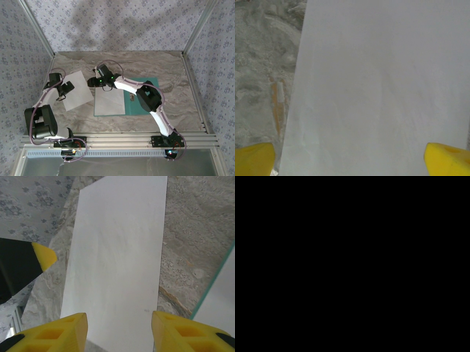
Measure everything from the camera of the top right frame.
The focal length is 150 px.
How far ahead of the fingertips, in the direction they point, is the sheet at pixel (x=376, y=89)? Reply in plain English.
The fingertips would draw level with the sheet at pixel (x=376, y=89) after a forward move of 0.081m.
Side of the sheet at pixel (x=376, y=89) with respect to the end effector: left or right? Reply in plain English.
To grasp the sheet at pixel (x=376, y=89), the jaws have to slide right.
